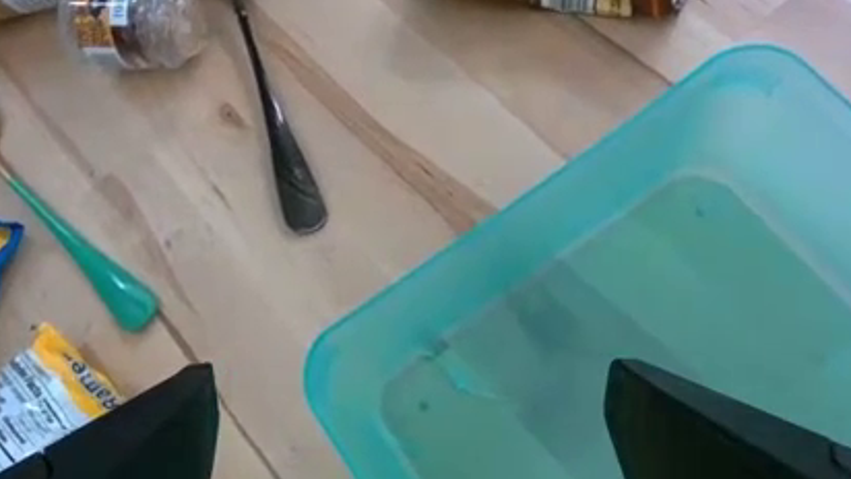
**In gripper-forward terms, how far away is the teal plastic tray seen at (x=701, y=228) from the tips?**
Approx. 15.7 cm

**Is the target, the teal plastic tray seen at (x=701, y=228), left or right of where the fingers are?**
Right

